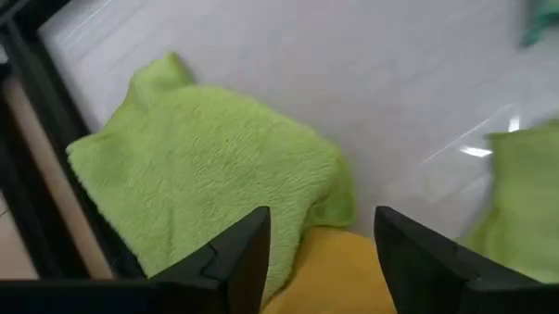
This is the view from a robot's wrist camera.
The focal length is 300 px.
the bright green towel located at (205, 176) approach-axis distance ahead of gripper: 66 millimeters
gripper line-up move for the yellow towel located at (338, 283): 11 millimeters to the right, then 57 millimeters down
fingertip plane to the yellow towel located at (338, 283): 33 millimeters
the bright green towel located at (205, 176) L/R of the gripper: left
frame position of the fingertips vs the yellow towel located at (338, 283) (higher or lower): higher
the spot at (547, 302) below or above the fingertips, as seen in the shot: below
